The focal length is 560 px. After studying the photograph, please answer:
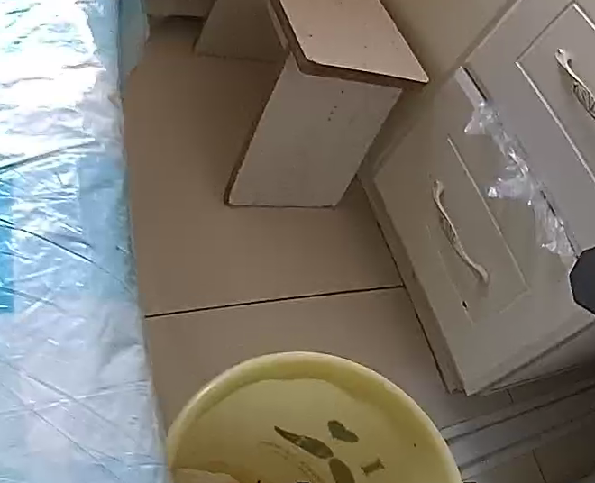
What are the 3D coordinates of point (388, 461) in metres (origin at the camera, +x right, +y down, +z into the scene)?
(0.068, 0.167, 0.396)

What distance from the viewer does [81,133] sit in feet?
0.591

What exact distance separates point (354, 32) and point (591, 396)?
696 millimetres

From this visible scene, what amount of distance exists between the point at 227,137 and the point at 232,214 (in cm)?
14.5

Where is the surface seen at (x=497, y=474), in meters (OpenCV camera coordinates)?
(0.268, 0.310, 0.667)

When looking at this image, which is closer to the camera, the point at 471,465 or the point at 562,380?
the point at 471,465

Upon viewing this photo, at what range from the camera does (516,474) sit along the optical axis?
680mm

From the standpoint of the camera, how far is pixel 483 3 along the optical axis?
583mm

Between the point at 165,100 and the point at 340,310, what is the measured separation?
0.418 m

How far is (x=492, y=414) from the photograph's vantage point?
2.374 ft

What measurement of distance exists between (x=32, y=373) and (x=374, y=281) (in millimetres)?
673

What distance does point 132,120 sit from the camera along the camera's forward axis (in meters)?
0.779

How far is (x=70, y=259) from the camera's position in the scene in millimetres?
151

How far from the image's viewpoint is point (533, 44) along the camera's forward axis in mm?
521

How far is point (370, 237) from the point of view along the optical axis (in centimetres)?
82.0

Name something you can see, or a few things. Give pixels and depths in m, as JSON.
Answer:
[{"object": "pale yellow round plastic bin", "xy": [384, 405], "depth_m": 0.373}]

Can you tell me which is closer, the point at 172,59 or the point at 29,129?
the point at 29,129

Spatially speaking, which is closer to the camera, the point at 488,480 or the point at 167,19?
the point at 488,480
